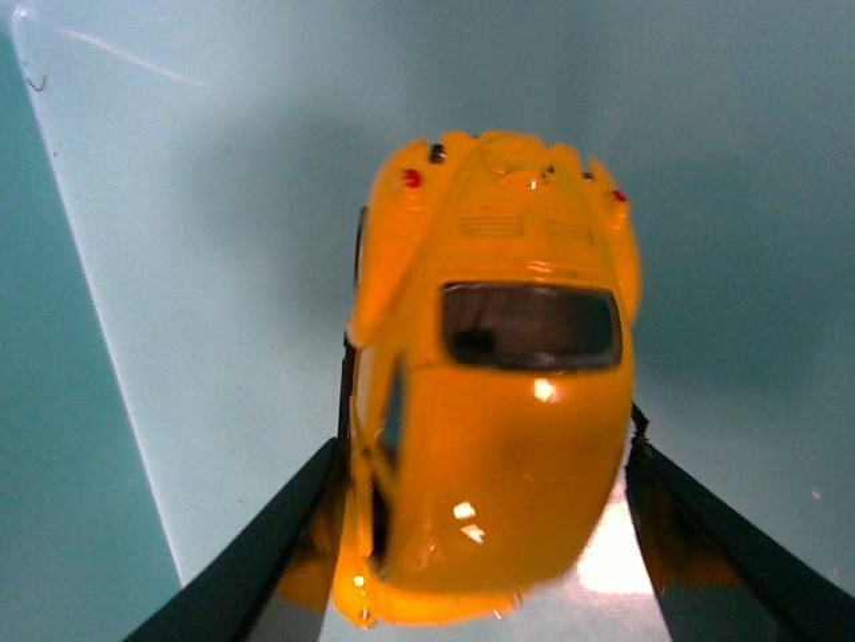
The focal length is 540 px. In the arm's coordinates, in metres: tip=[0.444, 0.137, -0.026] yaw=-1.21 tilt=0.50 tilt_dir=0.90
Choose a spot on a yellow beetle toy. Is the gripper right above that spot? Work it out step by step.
Yellow beetle toy: at (502, 363)
Where the gripper would land: (473, 441)
Gap right in the image ≈ 0.009 m
Gap up in the image ≈ 0.020 m
Image right, in the arm's axes = (cos(yaw), sin(yaw)) = (cos(-1.21), sin(-1.21)) = (0.353, -0.936)
Image up, in the arm's axes = (-sin(yaw), cos(yaw)) = (0.936, 0.353)
Move = gap right × image right + gap up × image up = 0.009 × (0.353, -0.936) + 0.020 × (0.936, 0.353) = (0.022, -0.001) m
Goal = tip + move = (0.444, 0.137) + (0.022, -0.001) = (0.466, 0.136) m
Distance to move = √(0.022² + (-0.001)²) = 0.022 m
Lined up (within 0.02 m)? 0.022 ≥ 0.02, so no
